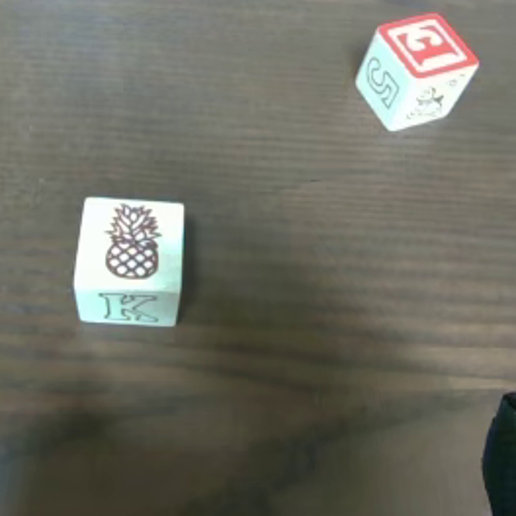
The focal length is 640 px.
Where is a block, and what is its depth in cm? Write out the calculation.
Pixel: (128, 274)
Endpoints: (125, 323), (133, 200)
Span in pixels = √((133 - 125)² + (323 - 200)²) = 123 px
Physical span ≈ 3.8 cm
Distance from the camera = focal length · physical span / span in pixels = 640 · 3.8 / 123 = 19.8 cm
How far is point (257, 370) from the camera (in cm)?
19.9
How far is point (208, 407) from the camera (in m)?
0.19
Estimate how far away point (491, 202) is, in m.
0.24
